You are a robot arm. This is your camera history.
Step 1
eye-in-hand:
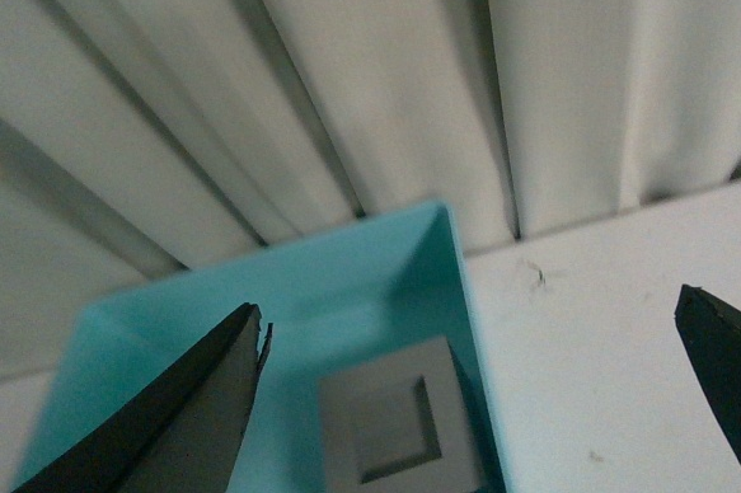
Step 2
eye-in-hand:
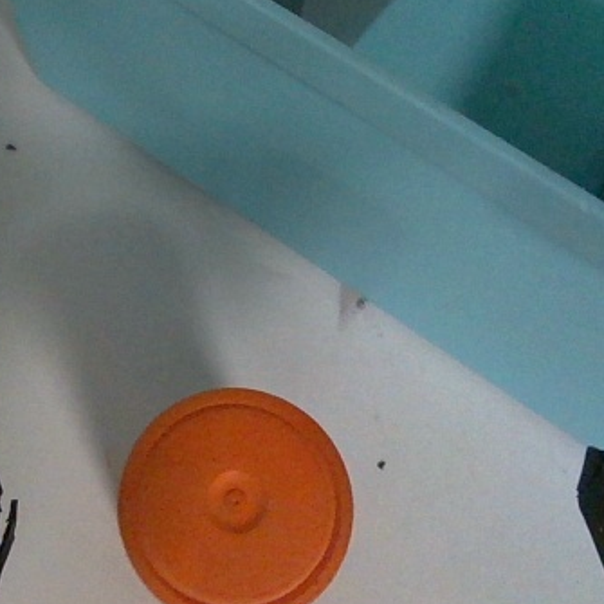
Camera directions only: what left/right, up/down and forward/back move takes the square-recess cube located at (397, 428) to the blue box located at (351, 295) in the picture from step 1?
left: 4.2 cm; up: 5.1 cm; forward: 14.1 cm
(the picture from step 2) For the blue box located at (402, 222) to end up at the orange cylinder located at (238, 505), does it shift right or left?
left
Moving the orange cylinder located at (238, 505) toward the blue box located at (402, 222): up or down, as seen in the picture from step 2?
up
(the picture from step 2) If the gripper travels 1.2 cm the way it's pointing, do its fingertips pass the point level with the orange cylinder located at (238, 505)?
no
